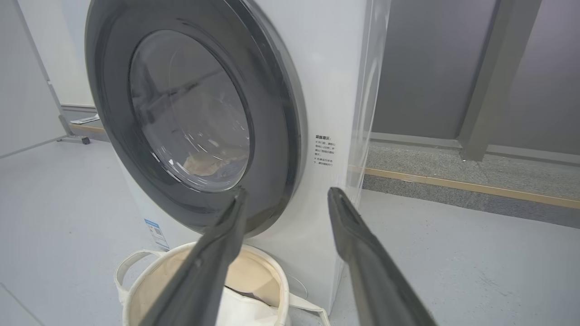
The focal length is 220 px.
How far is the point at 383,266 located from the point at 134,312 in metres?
0.520

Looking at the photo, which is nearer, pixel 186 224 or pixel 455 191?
pixel 186 224

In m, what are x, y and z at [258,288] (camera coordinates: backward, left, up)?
(-0.504, 0.067, -0.285)

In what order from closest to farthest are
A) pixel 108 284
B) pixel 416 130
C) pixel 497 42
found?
pixel 108 284 < pixel 497 42 < pixel 416 130

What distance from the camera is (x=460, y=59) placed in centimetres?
98.3

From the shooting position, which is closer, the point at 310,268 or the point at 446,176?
the point at 310,268

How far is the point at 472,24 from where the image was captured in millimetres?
911

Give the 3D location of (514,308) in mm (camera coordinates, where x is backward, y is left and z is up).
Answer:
(-562, -611, -393)

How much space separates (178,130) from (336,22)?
1.392 feet

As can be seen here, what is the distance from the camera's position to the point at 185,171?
1.764 feet

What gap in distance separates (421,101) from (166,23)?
1.176 metres

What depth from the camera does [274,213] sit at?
1.228 feet

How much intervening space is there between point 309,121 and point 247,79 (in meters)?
0.106

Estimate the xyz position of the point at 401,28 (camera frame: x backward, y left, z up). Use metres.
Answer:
(-1.006, -0.519, 0.620)

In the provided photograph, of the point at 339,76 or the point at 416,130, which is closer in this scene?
the point at 339,76

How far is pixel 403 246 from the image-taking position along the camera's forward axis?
0.764 metres

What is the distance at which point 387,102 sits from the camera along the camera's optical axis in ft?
3.865

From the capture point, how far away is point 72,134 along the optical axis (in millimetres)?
1800

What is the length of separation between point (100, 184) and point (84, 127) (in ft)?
2.901

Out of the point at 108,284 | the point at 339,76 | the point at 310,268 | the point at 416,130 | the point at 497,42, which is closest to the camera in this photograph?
the point at 339,76

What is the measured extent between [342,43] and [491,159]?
1.208m

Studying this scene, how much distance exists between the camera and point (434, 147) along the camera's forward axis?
1.169 meters

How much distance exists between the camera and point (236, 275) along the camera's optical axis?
20.42 inches
